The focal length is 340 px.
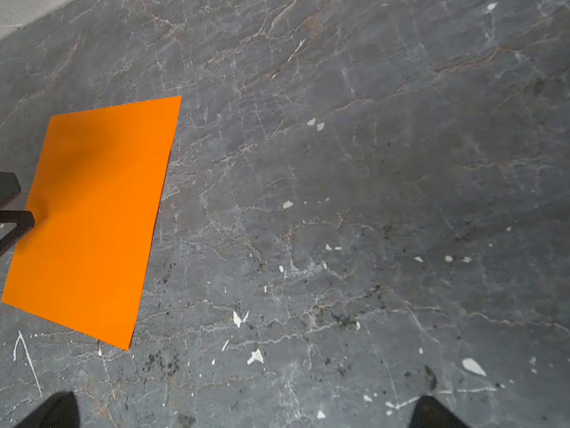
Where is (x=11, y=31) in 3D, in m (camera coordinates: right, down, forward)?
(-0.407, -0.255, 0.465)

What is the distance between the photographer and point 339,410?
18.5 centimetres

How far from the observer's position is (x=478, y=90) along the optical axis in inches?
7.73

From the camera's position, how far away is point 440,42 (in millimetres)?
210

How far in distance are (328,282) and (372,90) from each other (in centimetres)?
11.2

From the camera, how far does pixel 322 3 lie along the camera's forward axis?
0.816ft

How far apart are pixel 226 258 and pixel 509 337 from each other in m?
0.156

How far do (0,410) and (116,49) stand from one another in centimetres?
34.3

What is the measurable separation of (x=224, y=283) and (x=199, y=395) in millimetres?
68

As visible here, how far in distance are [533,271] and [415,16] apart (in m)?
0.148

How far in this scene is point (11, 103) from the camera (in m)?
0.411

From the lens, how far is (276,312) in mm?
210

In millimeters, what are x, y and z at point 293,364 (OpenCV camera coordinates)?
(3, 81, 199)

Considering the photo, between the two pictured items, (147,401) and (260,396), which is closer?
(260,396)

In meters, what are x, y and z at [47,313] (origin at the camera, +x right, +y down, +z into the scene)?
(-0.217, 0.085, 0.291)

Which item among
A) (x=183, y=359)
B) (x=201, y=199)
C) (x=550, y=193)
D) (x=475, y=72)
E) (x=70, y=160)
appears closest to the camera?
(x=550, y=193)

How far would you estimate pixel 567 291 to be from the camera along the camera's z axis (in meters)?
0.163

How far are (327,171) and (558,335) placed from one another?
128 mm

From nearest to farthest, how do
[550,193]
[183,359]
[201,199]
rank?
1. [550,193]
2. [183,359]
3. [201,199]

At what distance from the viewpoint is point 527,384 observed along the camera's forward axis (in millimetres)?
161

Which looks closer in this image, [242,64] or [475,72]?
[475,72]

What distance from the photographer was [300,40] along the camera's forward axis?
0.249 metres

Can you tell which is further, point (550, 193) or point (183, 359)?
point (183, 359)
